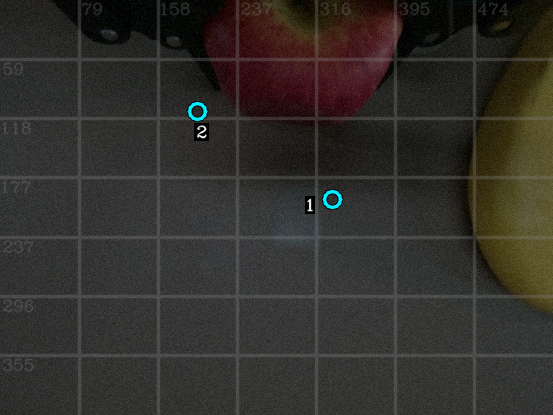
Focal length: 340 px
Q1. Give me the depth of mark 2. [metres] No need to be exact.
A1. Depth: 0.18 m.

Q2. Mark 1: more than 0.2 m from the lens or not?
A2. No

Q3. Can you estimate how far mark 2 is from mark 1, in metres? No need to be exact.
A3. Roughly 0.08 m.

